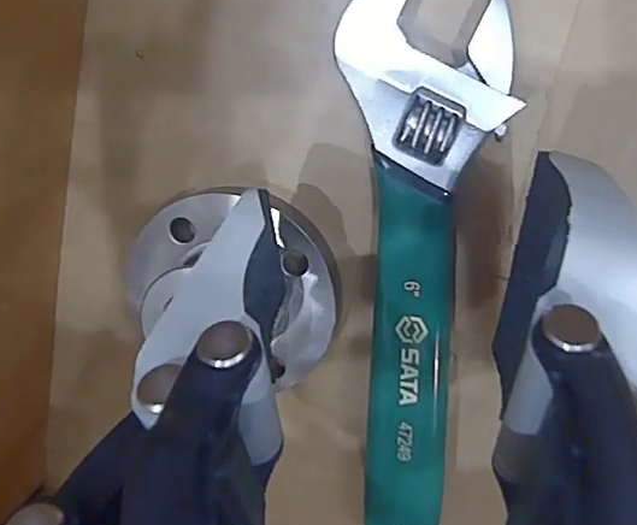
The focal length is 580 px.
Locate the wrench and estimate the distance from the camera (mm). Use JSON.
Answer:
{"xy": [407, 361], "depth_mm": 135}

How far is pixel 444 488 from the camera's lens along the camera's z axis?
0.487ft

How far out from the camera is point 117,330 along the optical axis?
0.18 metres

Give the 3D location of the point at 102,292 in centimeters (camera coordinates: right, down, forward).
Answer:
(-6.1, 0.8, 17.2)

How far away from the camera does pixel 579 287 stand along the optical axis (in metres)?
0.09

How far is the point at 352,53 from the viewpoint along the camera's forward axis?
0.12 meters

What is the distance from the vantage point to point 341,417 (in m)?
0.17

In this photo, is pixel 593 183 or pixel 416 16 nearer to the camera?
pixel 593 183

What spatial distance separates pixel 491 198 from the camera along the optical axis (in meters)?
0.13

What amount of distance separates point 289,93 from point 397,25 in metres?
0.03

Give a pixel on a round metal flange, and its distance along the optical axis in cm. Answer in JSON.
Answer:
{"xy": [165, 247], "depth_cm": 15.4}

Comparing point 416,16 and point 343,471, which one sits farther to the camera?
point 343,471

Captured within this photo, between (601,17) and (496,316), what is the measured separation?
0.247ft

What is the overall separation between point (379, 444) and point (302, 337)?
1.27 inches

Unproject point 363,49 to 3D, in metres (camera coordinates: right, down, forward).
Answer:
(0.008, -0.046, 0.120)

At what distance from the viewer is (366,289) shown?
15.0 cm

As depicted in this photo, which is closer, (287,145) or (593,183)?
(593,183)

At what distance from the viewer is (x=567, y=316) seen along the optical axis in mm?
85

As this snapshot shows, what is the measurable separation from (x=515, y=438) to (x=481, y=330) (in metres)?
0.06
